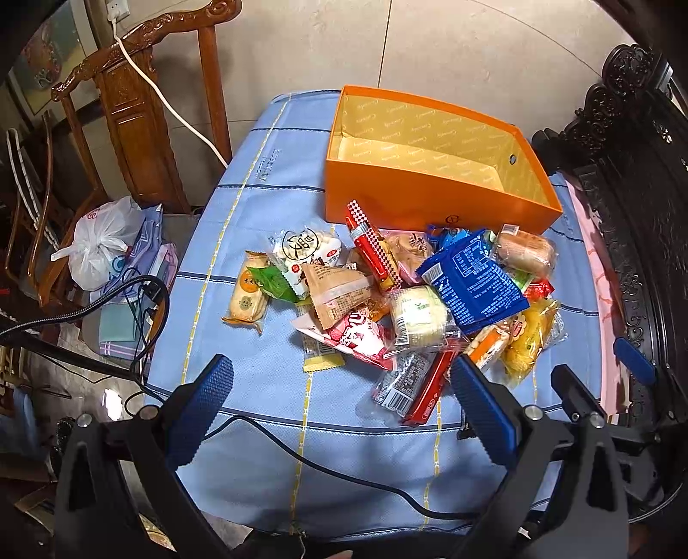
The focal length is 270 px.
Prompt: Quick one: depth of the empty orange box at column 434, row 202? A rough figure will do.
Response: approx. 30 cm

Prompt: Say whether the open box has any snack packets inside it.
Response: No, the open box has no snack packets inside it.

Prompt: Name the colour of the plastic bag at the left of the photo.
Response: The plastic bag is white.

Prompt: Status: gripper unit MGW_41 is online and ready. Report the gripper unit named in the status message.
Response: MGW_41

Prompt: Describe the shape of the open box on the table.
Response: The open box is rectangular.

